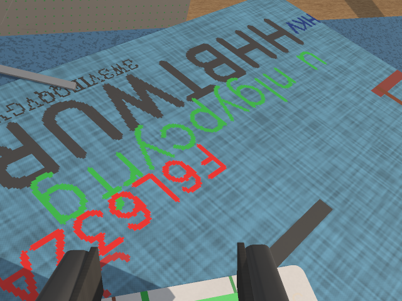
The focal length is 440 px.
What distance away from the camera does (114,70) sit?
195 mm

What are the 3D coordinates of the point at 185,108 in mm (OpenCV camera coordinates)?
(-7, -18, 187)

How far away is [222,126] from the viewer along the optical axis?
0.185 metres

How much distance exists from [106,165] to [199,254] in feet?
0.151

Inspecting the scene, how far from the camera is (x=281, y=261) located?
0.145 meters

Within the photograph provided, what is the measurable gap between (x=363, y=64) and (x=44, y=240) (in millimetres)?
195

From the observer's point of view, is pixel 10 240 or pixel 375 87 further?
pixel 375 87

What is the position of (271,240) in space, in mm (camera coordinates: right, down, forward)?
(24, 31, 150)

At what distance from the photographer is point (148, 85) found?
0.631 feet

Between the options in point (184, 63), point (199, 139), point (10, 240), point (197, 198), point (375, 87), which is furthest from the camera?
point (375, 87)

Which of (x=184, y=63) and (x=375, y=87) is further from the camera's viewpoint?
(x=375, y=87)

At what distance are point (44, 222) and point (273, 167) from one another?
87mm

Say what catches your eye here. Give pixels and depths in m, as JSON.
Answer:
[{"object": "hex key", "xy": [9, 71], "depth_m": 0.176}]

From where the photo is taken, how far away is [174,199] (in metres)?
0.153

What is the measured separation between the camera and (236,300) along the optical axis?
13.1cm

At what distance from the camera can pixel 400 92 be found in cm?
23.5

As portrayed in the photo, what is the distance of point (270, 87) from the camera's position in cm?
21.2

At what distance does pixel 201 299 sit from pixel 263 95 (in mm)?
107
